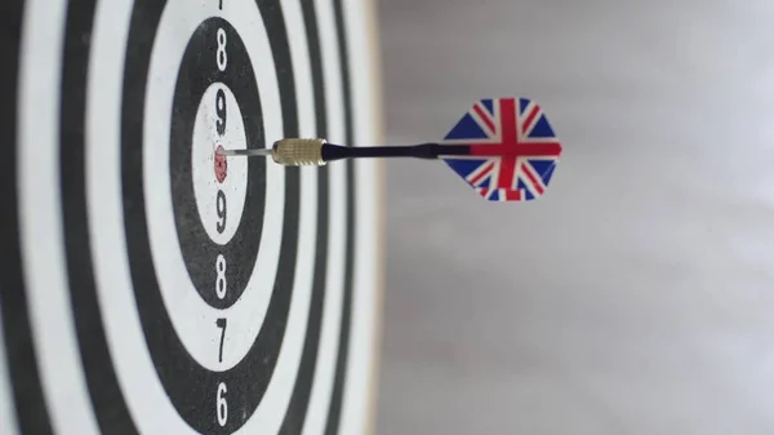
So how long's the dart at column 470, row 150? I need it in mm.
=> 122 mm.
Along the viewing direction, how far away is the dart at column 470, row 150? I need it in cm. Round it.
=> 42 cm.
